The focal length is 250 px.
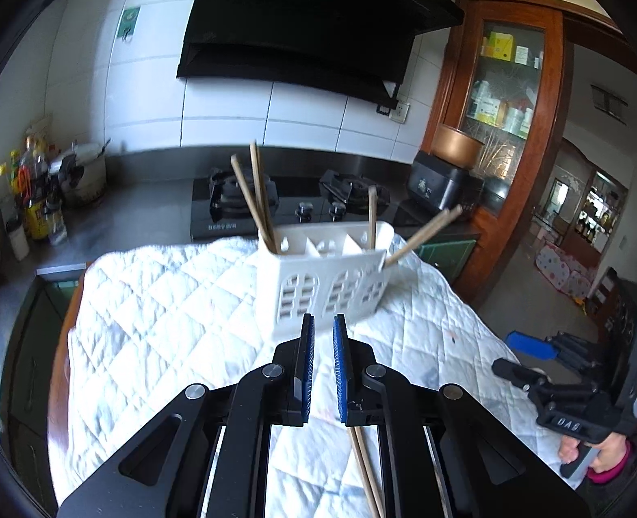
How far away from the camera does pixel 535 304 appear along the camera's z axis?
203.4 centimetres

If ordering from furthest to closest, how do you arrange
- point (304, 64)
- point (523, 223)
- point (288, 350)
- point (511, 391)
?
1. point (523, 223)
2. point (304, 64)
3. point (511, 391)
4. point (288, 350)

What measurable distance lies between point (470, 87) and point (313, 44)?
0.824m

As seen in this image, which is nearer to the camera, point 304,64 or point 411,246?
point 411,246

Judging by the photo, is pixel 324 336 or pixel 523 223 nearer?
pixel 324 336

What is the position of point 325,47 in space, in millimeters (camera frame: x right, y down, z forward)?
(21, -762, 666)

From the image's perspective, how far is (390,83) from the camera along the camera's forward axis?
875mm

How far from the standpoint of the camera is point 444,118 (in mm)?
1048

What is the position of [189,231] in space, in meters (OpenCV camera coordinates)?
(-0.309, -0.065, 0.541)

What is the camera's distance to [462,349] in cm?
36.4

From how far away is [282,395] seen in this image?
0.068 m

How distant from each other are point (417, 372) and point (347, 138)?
1.004 m

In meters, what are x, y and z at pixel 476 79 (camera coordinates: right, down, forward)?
(0.804, -0.923, 0.841)

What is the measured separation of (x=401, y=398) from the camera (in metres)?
0.065

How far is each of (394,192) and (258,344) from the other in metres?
0.978

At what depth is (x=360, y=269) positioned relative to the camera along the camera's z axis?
30.5cm

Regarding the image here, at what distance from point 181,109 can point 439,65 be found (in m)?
1.265

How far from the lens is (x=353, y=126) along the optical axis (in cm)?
100.7

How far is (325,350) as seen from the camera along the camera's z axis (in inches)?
13.04

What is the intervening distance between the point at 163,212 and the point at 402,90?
3.747ft

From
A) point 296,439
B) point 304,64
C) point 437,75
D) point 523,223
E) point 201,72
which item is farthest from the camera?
point 437,75

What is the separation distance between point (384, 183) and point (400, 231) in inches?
19.15

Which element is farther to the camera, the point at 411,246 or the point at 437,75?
the point at 437,75
